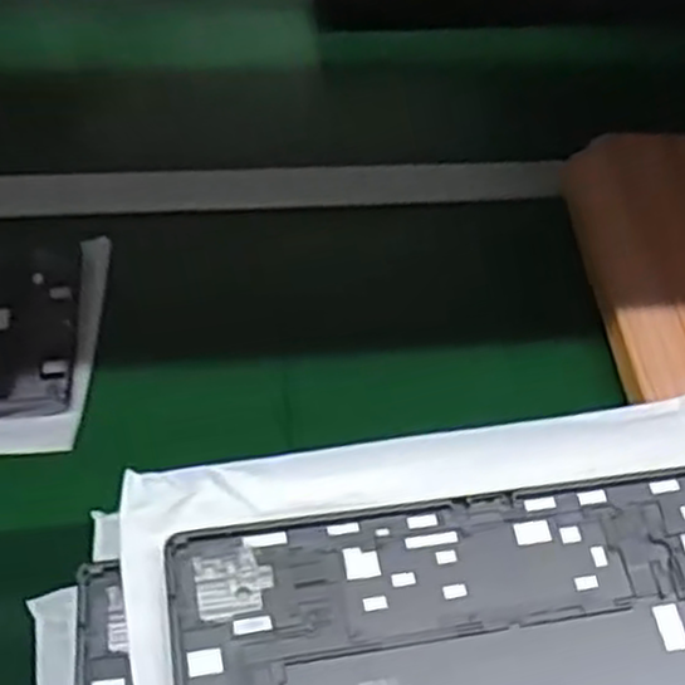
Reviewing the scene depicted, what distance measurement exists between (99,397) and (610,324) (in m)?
0.34

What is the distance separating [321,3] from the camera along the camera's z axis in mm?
993

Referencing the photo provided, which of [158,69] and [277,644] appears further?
[158,69]

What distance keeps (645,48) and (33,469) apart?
2.592 feet

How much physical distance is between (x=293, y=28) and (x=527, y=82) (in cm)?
30.4

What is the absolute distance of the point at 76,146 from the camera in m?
1.25

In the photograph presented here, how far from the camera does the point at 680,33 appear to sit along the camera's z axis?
103.0 centimetres

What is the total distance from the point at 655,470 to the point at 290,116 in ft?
2.43

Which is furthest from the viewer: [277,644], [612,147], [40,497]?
[612,147]

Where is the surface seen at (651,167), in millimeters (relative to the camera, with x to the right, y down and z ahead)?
(251, -140, 767)

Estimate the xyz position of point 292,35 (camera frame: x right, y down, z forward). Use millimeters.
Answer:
(-53, -357, 1209)

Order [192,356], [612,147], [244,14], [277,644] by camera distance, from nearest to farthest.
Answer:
[277,644] < [192,356] < [612,147] < [244,14]

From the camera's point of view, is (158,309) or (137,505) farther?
(158,309)

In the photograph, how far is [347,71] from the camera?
3.384ft

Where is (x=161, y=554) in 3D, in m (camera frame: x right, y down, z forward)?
(-0.074, 0.089, 0.394)

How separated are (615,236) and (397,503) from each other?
355 millimetres

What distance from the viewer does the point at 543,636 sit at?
37.7 centimetres

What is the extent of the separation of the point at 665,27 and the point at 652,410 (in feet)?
2.30

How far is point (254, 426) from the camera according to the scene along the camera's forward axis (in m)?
0.61

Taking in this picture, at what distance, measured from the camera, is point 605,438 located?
0.45m

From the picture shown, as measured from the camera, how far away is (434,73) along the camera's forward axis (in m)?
1.06

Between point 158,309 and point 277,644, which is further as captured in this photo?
point 158,309

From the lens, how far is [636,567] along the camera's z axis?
0.40 metres
